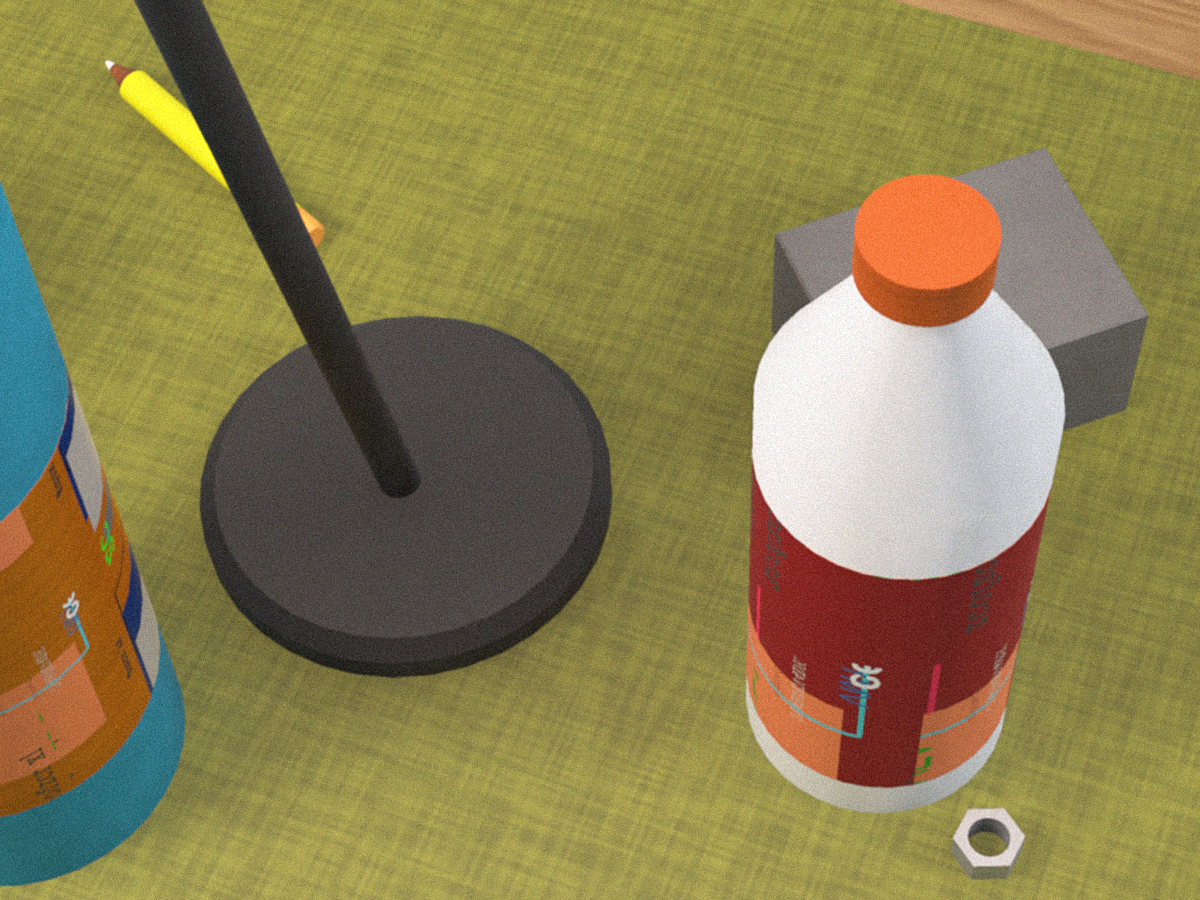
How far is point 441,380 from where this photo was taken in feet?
2.425

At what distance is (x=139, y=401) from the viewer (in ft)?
2.496

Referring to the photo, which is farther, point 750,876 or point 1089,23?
point 1089,23

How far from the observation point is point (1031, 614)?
711 millimetres

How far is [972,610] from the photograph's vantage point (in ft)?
1.961

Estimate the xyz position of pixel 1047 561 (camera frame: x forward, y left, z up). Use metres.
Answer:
(0.720, -0.125, -0.031)

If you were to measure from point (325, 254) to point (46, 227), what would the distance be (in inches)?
3.48

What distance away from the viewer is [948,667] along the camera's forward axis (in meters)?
0.617

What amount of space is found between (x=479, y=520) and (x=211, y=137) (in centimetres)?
20.4

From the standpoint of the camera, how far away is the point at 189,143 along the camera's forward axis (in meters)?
0.804

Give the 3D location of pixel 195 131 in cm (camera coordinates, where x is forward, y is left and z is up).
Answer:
(80.4, 12.6, 9.9)

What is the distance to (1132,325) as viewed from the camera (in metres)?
0.709

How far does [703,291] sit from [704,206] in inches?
1.29

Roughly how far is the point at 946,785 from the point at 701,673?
0.244 feet

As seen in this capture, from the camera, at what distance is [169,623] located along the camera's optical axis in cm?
71.9

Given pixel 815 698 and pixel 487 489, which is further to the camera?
pixel 487 489

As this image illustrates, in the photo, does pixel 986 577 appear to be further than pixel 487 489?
No

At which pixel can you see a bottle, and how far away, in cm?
[897, 508], 56.0 cm
